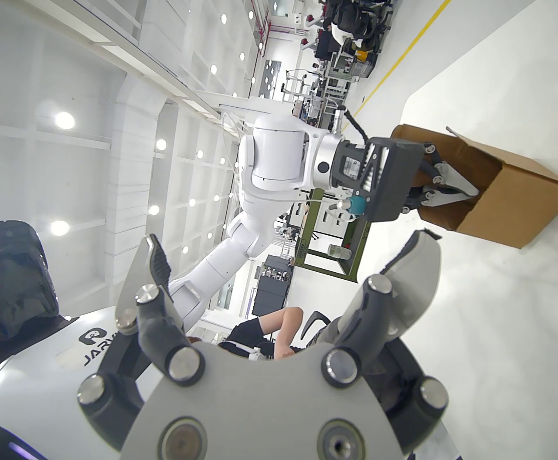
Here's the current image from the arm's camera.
Seen from the camera, the surface at (x=124, y=249) lies further off than the surface at (x=51, y=85) by about 1.51 meters.
Measured from the camera, the surface at (x=290, y=36) is 5.80 meters away.
From the viewpoint of this photo, the surface at (x=136, y=122) is 3.67 meters away.
The surface at (x=185, y=299) is at a depth of 0.52 meters.
Comparing the surface at (x=454, y=247) and the surface at (x=440, y=108), the smaller distance from the camera belongs to the surface at (x=454, y=247).
